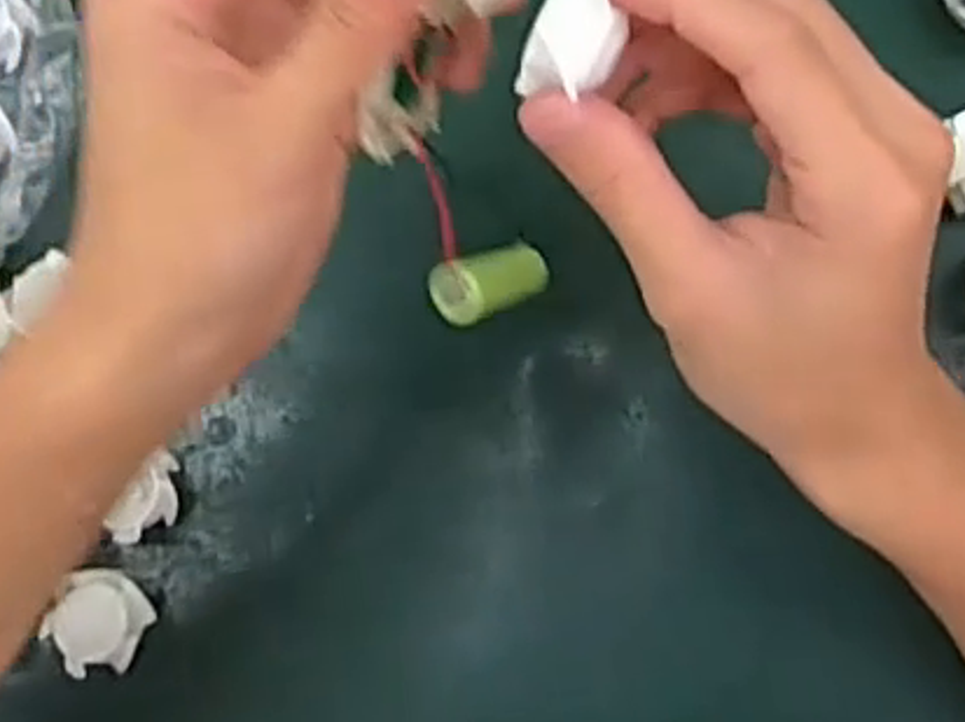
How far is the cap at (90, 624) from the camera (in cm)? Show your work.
Endpoints: (129, 577), (67, 675)
Actual span ≈ 3.8 cm
Apparent span = sqrt((129 - 67)^2 + (675 - 577)^2) = 116 px
Focal length ≈ 1330 px
Depth = focal length * actual span / apparent span = 1330 * 3.8 / 116 = 43.6 cm
